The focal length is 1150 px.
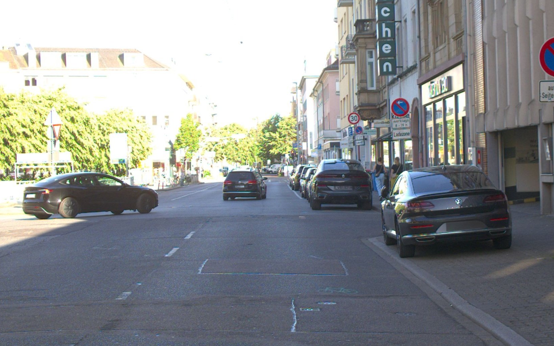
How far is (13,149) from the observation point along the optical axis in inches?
3086

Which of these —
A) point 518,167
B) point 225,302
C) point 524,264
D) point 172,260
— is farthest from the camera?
point 518,167

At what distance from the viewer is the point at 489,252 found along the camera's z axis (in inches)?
741

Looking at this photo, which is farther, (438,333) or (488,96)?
(488,96)

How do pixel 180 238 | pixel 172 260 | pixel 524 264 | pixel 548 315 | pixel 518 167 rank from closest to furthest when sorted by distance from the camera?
pixel 548 315 → pixel 524 264 → pixel 172 260 → pixel 180 238 → pixel 518 167

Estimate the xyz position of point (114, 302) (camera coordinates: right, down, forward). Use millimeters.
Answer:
(-1822, 1449, 12948)

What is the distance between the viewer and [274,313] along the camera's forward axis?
1217 centimetres

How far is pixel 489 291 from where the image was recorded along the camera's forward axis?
45.5 ft

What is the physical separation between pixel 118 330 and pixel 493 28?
22.3 m

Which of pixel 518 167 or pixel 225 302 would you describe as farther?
pixel 518 167

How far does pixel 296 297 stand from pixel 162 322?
278 centimetres

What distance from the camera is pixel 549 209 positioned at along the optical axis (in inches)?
1146

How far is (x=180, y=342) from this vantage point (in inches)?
397

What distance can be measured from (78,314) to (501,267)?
6.85 meters

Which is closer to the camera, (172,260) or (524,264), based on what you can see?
(524,264)

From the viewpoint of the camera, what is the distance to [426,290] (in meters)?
14.7

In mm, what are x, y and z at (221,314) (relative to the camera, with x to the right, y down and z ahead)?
(-579, 1467, 12006)

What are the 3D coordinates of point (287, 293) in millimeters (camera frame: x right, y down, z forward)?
(126, 1451, 14023)

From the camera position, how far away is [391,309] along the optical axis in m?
12.6

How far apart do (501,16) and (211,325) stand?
21.9 meters

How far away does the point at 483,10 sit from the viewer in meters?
34.0

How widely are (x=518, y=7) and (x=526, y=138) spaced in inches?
217

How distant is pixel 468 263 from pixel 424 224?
98cm
